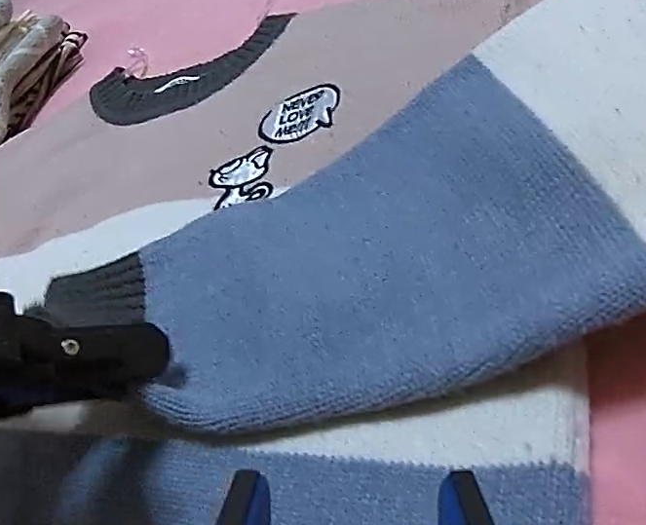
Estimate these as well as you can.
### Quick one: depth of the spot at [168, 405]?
19.5 centimeters

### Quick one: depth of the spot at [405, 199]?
21.6 centimeters

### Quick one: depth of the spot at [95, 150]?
38.1 centimeters

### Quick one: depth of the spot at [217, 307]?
22.0 centimeters

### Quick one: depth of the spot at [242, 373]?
19.6 centimeters

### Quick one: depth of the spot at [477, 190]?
19.9 centimeters

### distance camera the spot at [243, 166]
29.1 centimeters

